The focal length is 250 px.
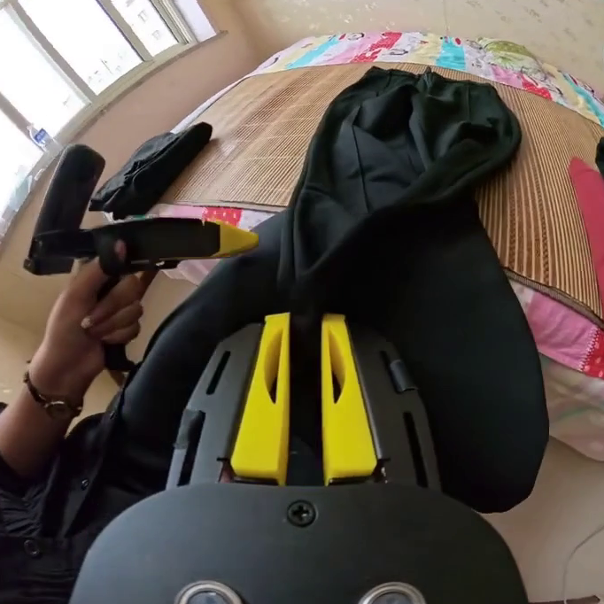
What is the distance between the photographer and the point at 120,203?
571 millimetres

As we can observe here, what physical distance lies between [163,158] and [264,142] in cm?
28.7

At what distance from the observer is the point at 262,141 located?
56.4 cm

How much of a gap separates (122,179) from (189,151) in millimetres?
211

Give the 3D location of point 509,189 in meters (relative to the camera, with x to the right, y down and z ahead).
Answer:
(0.344, -0.195, 0.305)

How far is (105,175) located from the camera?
40.20 inches

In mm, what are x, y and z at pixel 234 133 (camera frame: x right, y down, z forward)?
(-204, -517, 650)

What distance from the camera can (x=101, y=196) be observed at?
0.575 meters

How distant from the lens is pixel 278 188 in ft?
1.450

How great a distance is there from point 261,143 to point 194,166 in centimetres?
21.7

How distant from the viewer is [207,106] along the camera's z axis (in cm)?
90.6

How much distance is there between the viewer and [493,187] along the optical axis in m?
0.315

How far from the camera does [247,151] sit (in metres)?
0.561

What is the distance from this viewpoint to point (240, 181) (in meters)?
0.497

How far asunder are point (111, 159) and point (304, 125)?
120.2 cm

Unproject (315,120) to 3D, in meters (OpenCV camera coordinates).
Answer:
(0.034, -0.461, 0.542)
